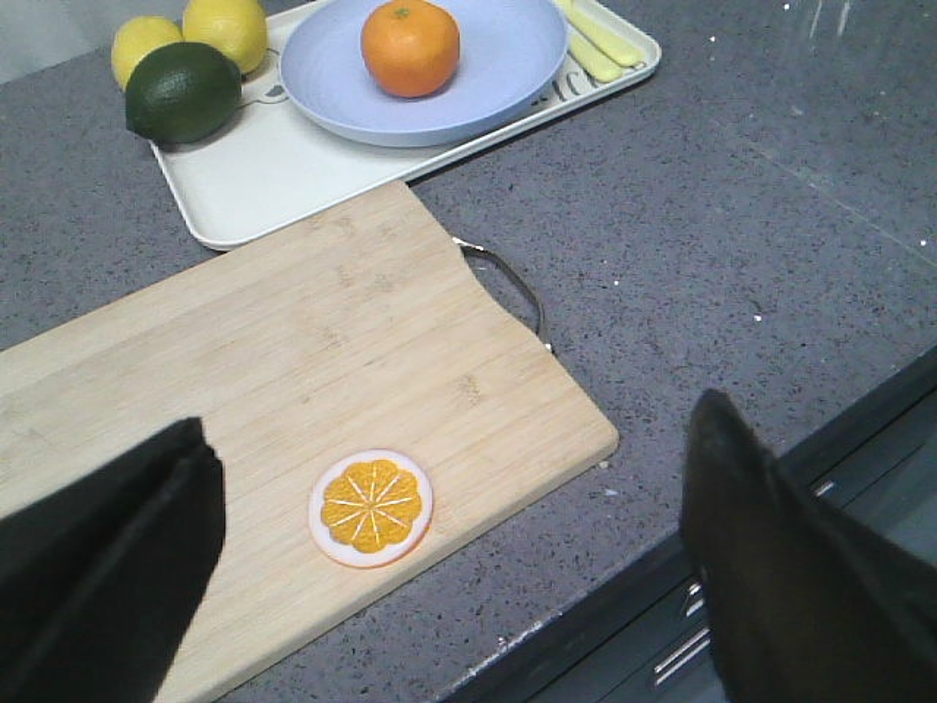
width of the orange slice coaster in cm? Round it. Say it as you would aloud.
Six centimetres
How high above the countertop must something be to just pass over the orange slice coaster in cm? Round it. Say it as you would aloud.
Two centimetres
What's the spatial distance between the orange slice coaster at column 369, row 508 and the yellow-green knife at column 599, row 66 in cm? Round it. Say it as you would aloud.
Thirty-nine centimetres
